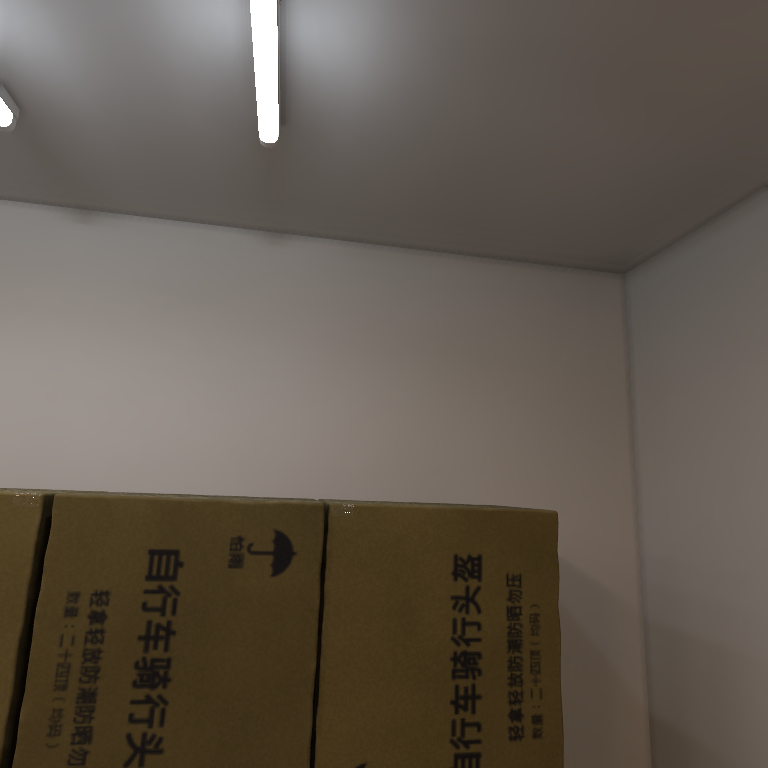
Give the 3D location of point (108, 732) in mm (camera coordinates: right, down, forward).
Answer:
(-544, 689, 1048)

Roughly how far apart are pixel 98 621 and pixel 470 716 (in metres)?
0.824

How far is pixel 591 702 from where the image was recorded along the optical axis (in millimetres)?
1776

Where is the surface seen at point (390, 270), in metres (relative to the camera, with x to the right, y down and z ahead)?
(0.024, -0.415, 1.938)

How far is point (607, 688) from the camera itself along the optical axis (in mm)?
1795

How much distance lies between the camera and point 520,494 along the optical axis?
1.868m

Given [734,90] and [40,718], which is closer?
[40,718]

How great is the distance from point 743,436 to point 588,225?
79.6 centimetres

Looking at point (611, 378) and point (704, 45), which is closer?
point (704, 45)

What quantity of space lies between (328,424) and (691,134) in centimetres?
130.0

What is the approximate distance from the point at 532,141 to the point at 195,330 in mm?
1175

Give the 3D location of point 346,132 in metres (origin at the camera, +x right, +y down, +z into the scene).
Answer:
(-0.095, -0.637, 1.343)

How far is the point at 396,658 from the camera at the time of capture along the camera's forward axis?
117.9cm

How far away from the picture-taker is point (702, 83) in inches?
44.99

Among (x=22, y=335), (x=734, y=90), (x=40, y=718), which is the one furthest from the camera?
(x=22, y=335)

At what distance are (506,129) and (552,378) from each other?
96.0 centimetres

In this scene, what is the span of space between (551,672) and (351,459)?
0.851 meters

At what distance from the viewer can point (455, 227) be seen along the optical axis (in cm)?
180.0

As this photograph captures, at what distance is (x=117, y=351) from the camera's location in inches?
67.31

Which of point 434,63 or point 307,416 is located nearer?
point 434,63

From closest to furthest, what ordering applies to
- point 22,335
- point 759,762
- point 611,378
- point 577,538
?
point 759,762 → point 22,335 → point 577,538 → point 611,378

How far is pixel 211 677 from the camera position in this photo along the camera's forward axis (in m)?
1.098

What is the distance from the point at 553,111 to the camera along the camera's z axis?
124.2cm
